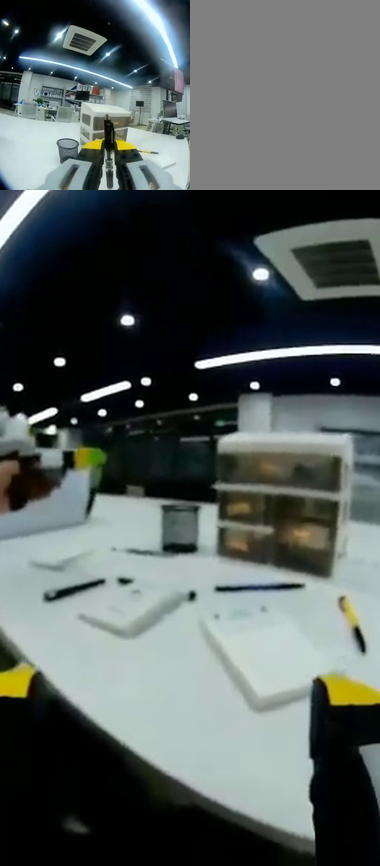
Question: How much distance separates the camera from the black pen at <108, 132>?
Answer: Estimated at 0.3 feet.

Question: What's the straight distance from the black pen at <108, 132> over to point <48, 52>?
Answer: 11.7 feet or so.

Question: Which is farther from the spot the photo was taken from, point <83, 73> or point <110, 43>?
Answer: Point <83, 73> is farther.

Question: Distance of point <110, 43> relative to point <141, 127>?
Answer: Around 13.8 feet.

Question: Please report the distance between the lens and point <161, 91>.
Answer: Around 12.2 feet.

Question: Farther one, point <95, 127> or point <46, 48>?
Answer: Point <46, 48>.

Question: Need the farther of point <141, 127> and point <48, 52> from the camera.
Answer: That would be point <141, 127>.

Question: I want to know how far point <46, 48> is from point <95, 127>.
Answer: About 10.9 feet apart.

